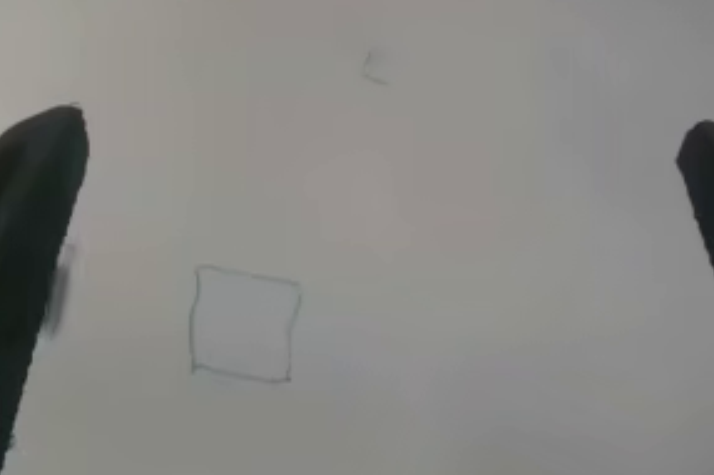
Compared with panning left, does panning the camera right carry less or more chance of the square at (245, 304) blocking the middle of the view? less
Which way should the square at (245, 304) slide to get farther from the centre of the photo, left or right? left
